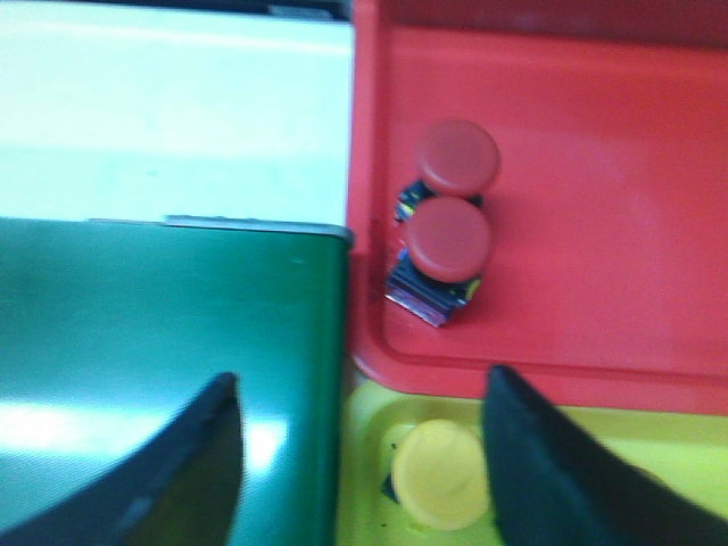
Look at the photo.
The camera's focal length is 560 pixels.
Check if the spot at pixel [147, 108] is closer to camera than the spot at pixel [141, 353].
(a) Yes (b) No
-> (b)
Where along the depth axis is the spot at pixel [344, 152], counting from the camera?
(a) 335 millimeters (b) 217 millimeters (c) 518 millimeters
-> (a)
Which sits further from the lens, the spot at pixel [265, 159] or the spot at pixel [507, 476]?
(a) the spot at pixel [265, 159] (b) the spot at pixel [507, 476]
-> (a)
